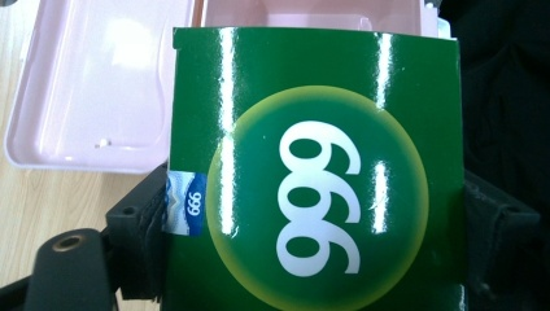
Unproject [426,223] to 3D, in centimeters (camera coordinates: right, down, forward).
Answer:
(3.8, 1.7, 7.0)

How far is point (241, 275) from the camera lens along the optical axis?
0.070 metres

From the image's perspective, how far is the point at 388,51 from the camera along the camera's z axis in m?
0.072

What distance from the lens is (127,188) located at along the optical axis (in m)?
0.320

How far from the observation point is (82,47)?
0.249 metres

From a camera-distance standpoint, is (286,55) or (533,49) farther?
(533,49)

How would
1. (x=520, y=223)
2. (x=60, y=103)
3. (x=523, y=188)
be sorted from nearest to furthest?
(x=520, y=223)
(x=60, y=103)
(x=523, y=188)

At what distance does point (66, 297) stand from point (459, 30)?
0.418 m

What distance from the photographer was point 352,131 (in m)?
0.071

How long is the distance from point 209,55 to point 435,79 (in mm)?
59

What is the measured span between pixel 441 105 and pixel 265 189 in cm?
5.0

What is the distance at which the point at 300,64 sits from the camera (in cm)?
7.2

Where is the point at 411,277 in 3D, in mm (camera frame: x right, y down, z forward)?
(34, 30, 69)

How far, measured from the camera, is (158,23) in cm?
24.4

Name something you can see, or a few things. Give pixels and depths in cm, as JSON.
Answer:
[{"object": "green box", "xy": [311, 180], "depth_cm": 7.0}]

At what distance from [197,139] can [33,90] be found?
0.256 m

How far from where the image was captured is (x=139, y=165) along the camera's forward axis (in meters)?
0.217

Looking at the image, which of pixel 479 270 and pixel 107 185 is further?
pixel 107 185
